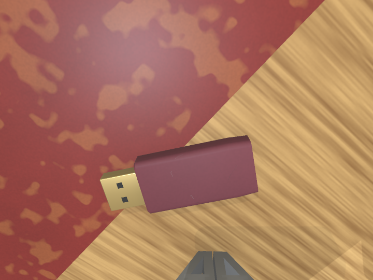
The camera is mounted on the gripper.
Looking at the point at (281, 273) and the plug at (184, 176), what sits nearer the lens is the plug at (184, 176).
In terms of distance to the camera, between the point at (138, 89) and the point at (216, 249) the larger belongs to the point at (216, 249).
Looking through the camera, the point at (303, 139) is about 8.8 cm away.
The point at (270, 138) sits 8.7 cm from the camera.
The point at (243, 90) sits 8.2 cm from the camera.
